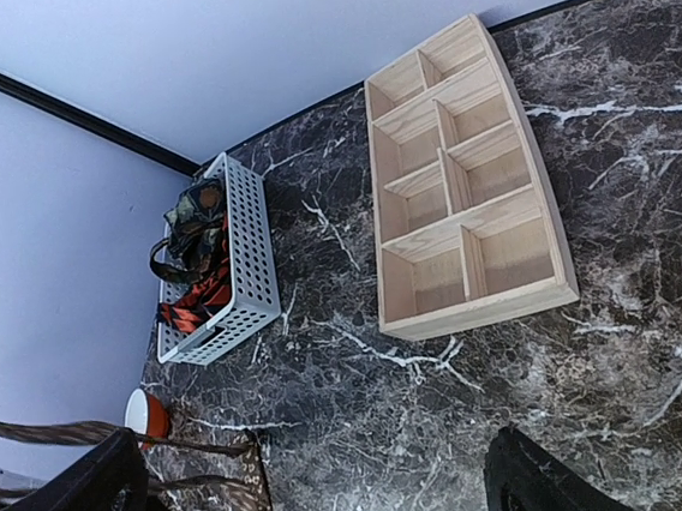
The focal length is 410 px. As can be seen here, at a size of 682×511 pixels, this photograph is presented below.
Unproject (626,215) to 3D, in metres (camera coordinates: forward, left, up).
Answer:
(0.270, -0.225, 0.030)

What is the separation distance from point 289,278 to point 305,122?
0.880 feet

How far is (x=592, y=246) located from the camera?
0.932 feet

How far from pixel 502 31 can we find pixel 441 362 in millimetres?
372

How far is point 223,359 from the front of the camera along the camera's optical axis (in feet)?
1.939

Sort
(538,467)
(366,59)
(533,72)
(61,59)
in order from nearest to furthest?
(538,467) < (533,72) < (366,59) < (61,59)

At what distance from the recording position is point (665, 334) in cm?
22.5

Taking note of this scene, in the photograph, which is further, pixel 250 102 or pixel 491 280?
pixel 250 102

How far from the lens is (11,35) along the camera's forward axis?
1.696 feet

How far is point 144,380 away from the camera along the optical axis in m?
0.789

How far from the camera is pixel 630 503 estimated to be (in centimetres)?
20.0

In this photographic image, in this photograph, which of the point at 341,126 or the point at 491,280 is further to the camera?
the point at 341,126

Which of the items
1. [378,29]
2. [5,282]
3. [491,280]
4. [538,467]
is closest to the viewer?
[538,467]

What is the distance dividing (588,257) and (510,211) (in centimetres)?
7.4

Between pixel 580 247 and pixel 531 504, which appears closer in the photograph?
pixel 531 504

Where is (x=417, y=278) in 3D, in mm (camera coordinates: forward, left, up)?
(392, -74, -23)

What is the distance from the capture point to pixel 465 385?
32.6cm

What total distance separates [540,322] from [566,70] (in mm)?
246

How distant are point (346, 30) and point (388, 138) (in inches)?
7.34

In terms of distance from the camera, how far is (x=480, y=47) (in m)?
0.399

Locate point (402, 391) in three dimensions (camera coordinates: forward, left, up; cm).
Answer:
(36.7, -5.8, -12.7)

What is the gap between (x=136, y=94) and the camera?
0.706m

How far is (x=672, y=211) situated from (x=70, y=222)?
0.995m
